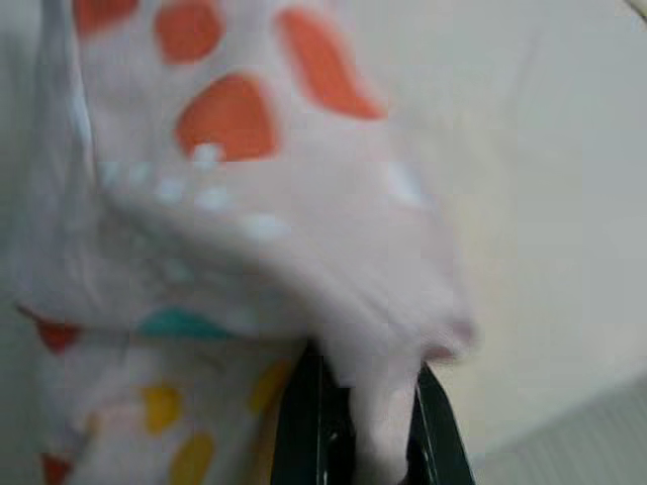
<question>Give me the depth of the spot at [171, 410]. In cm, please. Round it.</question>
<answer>The spot at [171, 410] sits about 11 centimetres away.</answer>
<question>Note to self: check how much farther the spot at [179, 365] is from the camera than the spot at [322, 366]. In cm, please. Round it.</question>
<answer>Estimated 3 centimetres.</answer>
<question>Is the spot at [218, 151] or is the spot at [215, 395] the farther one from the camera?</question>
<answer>That's the spot at [215, 395].</answer>
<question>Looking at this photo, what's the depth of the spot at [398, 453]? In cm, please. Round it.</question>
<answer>The camera is 7 centimetres from the spot at [398, 453].</answer>
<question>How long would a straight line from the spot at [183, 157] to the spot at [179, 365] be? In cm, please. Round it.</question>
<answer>Around 5 centimetres, point to point.</answer>
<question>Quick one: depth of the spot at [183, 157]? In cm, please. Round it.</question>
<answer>Its depth is about 9 centimetres.</answer>
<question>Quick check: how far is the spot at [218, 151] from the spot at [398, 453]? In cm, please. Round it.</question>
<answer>The distance is about 6 centimetres.</answer>
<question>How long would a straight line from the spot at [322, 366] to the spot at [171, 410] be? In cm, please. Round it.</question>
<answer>Around 6 centimetres, point to point.</answer>
